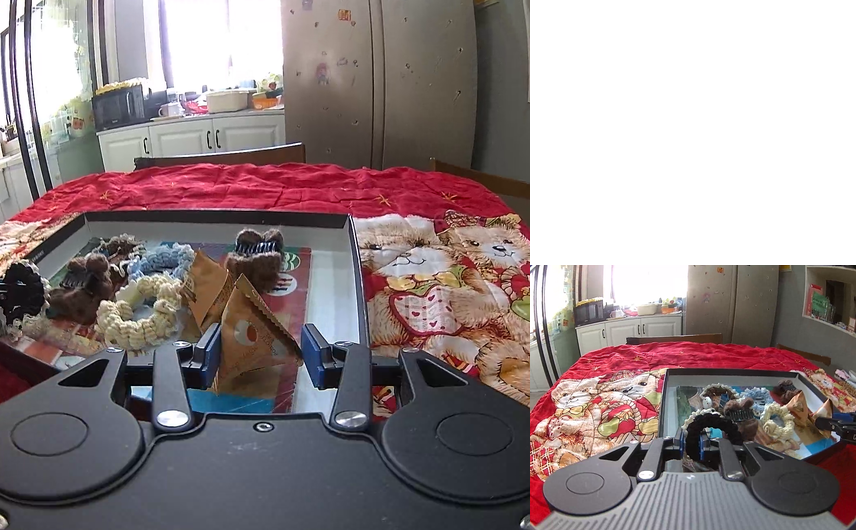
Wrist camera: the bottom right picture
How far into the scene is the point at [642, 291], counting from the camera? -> From the viewpoint of this photo, the point at [642, 291] is 164 cm away.
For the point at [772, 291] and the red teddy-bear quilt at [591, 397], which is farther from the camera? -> Seen from the camera, of the point at [772, 291] and the red teddy-bear quilt at [591, 397] the further one is the point at [772, 291].
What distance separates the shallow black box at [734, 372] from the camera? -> The range from the camera to the shallow black box at [734, 372] is 29 cm.
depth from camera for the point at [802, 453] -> From the viewpoint of this photo, the point at [802, 453] is 16 cm away.
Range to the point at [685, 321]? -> The camera is separated from the point at [685, 321] by 124 cm.
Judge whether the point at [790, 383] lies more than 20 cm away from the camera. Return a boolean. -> true
